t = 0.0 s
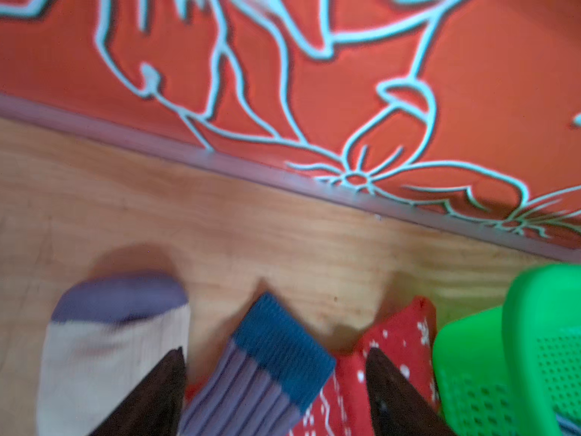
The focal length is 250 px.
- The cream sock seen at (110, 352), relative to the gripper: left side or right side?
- left
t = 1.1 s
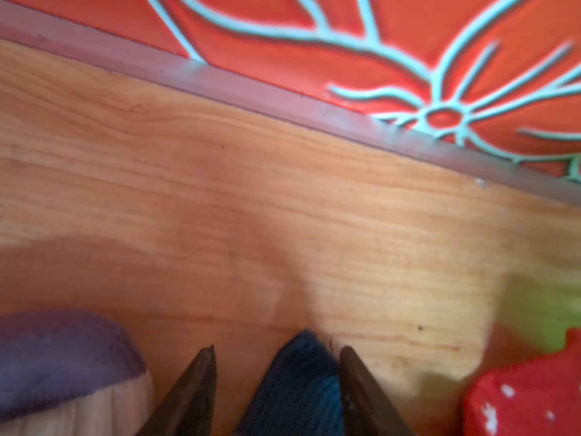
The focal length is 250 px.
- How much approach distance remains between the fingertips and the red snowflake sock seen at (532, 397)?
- 0.6 centimeters
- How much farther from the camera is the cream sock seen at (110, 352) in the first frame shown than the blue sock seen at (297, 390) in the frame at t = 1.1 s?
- 6.4 centimeters
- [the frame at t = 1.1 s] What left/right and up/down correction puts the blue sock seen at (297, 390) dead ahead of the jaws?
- right: 1.0 centimeters; down: 1.0 centimeters
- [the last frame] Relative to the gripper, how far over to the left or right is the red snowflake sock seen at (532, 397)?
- right: 11.9 centimeters
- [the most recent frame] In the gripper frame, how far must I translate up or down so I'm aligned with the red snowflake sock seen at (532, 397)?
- down: 3.3 centimeters
